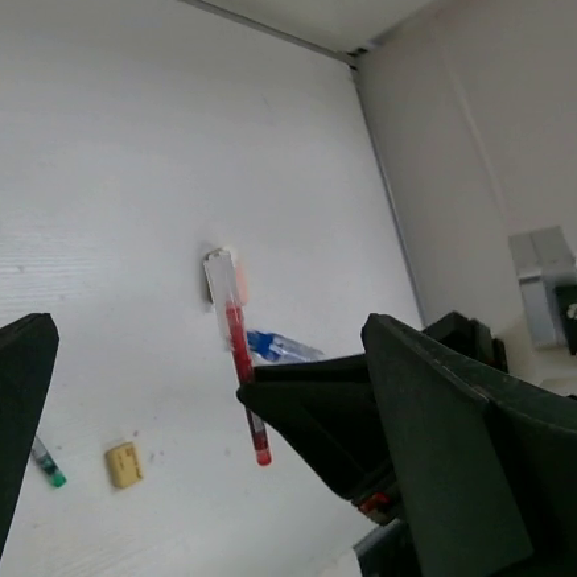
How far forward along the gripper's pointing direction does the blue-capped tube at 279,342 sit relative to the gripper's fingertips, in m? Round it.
Around 0.21 metres to go.

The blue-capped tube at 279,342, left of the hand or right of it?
Right.

